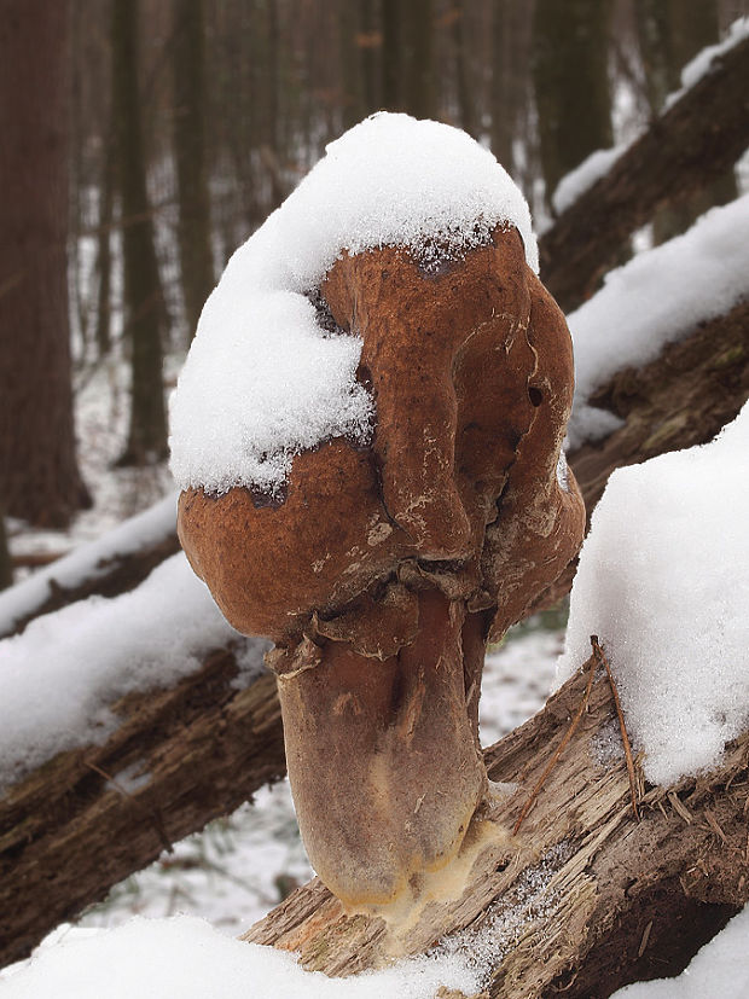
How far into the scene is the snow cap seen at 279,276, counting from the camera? The snow cap seen at 279,276 has a depth from the camera of 7.5 in.
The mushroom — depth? From the lens, the mushroom is about 7.1 in away.
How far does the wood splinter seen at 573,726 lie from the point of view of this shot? The estimated depth of the wood splinter seen at 573,726 from the camera is 8.1 in.
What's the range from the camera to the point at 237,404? The camera sees the point at 237,404 at a depth of 7.1 in.
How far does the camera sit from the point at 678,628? The point at 678,628 appears at a camera distance of 7.8 in.
